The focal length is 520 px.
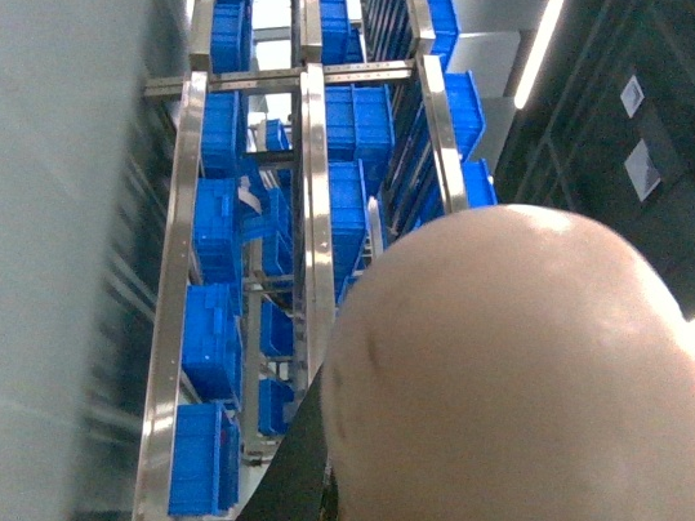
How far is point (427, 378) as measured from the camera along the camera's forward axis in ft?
0.227

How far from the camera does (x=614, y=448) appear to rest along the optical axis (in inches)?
2.59

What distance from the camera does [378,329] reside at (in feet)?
0.244

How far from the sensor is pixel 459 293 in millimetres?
73

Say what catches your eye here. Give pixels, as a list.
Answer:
- tray (476, 186)

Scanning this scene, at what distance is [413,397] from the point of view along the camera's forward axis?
70mm

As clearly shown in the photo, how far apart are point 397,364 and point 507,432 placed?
0.64 inches

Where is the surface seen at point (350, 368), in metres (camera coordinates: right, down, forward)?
(0.000, 0.016, 0.077)

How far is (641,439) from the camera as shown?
0.066 metres

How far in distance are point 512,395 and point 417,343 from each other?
1.4 cm

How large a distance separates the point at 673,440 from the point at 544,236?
3.1 cm

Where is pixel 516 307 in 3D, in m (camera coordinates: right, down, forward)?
(0.023, 0.006, 0.069)

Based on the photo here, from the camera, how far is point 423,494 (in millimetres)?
68

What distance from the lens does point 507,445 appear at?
0.211 feet

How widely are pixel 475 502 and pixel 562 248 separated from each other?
0.037 m
